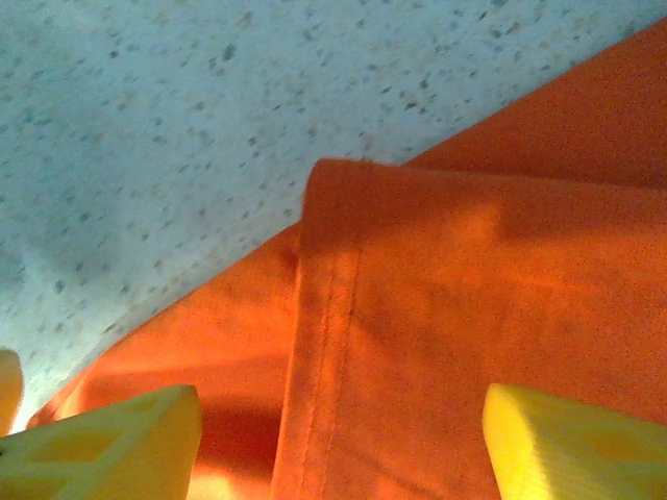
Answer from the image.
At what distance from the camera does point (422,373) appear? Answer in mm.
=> 119 millimeters
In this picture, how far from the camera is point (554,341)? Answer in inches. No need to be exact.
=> 4 inches
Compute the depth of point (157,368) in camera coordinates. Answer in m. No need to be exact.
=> 0.14 meters
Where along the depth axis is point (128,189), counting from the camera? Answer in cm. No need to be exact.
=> 14 centimeters
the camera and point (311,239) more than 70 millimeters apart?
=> Yes
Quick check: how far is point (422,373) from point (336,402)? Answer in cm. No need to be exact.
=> 3 centimeters
